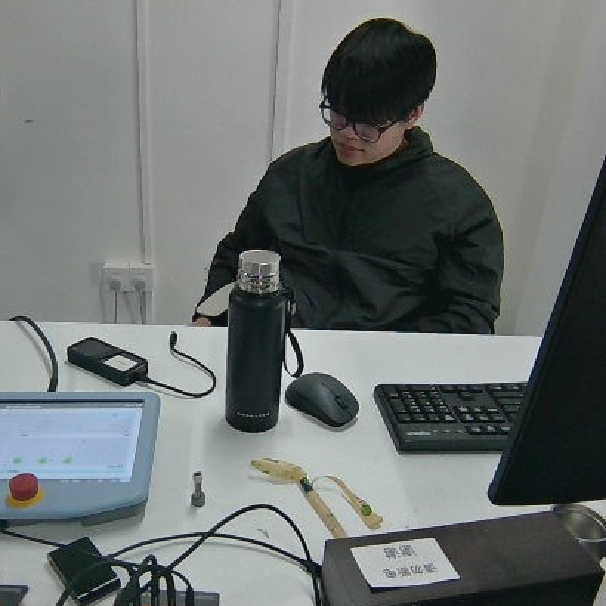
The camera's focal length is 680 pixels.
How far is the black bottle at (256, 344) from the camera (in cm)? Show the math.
Real size ≈ 22.9 cm
Endpoints: (254, 431), (259, 250)
Size in the image = √((259 − 254)² + (431 − 250)²) = 181 px
Depth = focal length × real size ÷ size in the image = 680 × 22.9 ÷ 181 = 86.0 cm
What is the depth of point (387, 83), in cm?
122.6
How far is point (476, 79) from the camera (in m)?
2.087
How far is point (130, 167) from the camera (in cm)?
220.8
